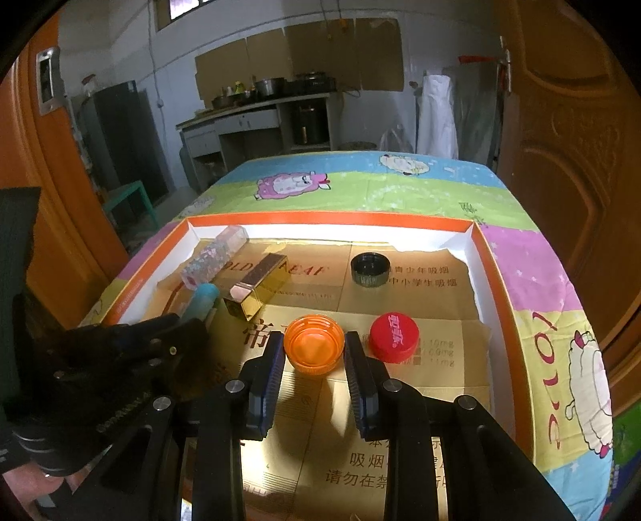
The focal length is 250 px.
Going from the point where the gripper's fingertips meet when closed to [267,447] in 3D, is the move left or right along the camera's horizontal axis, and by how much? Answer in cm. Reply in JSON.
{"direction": "left", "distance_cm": 2.8}

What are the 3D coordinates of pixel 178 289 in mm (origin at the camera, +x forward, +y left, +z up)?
(206, 128, -14)

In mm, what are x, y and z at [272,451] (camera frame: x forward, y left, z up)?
(108, 24, -96)

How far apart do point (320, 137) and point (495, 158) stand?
3.709ft

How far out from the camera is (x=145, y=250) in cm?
27.9

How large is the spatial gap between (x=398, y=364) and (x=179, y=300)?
18.2 cm

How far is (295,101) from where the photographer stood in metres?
1.356

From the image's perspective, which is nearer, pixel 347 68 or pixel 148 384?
pixel 148 384

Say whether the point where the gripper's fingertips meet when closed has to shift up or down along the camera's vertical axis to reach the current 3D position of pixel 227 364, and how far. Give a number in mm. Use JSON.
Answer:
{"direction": "down", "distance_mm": 23}

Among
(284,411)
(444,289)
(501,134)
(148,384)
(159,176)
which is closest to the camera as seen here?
(148,384)

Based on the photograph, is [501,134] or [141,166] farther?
[141,166]

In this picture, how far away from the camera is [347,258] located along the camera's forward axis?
210 millimetres

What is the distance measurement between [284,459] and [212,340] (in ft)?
0.314

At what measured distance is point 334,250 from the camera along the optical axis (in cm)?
22.0

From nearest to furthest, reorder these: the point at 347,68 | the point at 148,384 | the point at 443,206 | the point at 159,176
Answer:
the point at 148,384, the point at 443,206, the point at 347,68, the point at 159,176

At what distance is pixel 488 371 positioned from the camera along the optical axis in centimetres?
11.7

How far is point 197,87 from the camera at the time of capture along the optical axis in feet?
5.428

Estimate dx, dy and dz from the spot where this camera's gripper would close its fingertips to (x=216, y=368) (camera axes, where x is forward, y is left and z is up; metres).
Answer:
(0.017, 0.067, -0.025)

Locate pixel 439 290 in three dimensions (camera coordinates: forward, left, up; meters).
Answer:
(0.170, -0.093, -0.012)

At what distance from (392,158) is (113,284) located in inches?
19.16

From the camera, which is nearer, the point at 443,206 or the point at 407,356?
the point at 407,356

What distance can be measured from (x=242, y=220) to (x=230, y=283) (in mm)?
74

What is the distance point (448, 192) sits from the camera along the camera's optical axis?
29.8cm

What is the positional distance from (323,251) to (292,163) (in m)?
0.297

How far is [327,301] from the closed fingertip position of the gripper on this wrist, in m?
0.052

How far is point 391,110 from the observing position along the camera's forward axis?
1.574 m

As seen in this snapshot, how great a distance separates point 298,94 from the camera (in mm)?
1254
